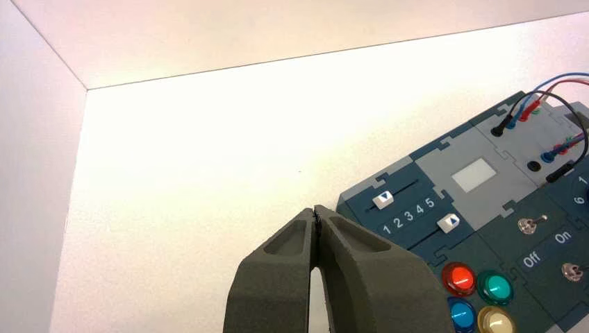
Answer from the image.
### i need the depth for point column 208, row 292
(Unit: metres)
The camera is 0.374 metres from point column 208, row 292.

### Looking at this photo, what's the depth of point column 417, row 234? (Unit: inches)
I'd estimate 12.3 inches.

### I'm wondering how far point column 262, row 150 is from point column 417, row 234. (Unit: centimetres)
Close to 25.6 centimetres.

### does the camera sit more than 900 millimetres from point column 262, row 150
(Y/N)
N

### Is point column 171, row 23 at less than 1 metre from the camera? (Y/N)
Y

